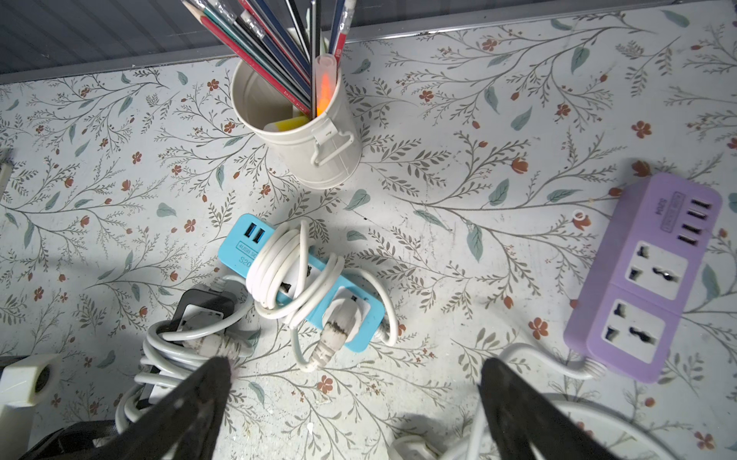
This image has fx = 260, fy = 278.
<question>Hey, quick one: is the purple strip at (637, 279) or the cup at (311, 148) closer to the gripper's fingertips?
(a) the cup
(b) the purple strip</question>
<answer>a</answer>
<question>Toward the cup at (311, 148), does the blue strip at (240, 254) need to move up or down in the image?
(a) up
(b) down</question>
<answer>a</answer>
<question>Would a person carrying the purple strip at (637, 279) over to the blue strip at (240, 254) have to move it toward the right or the left side of the photo?
(a) left
(b) right</question>
<answer>a</answer>
